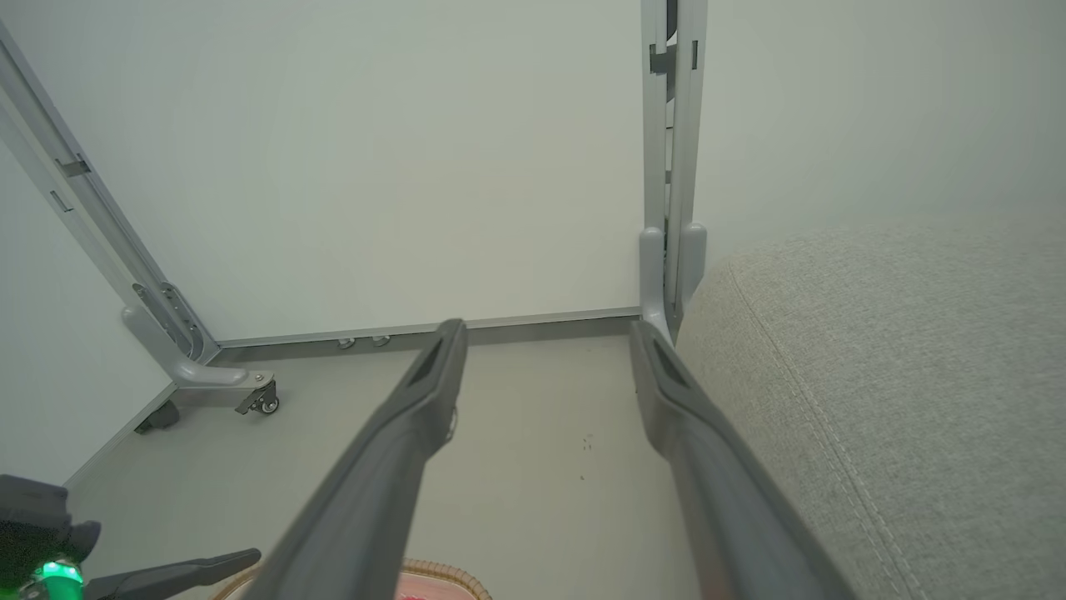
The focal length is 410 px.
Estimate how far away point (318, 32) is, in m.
0.557
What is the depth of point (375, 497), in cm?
6.5
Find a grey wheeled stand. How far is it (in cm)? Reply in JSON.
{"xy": [194, 376], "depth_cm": 76.6}
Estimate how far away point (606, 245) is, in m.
0.703
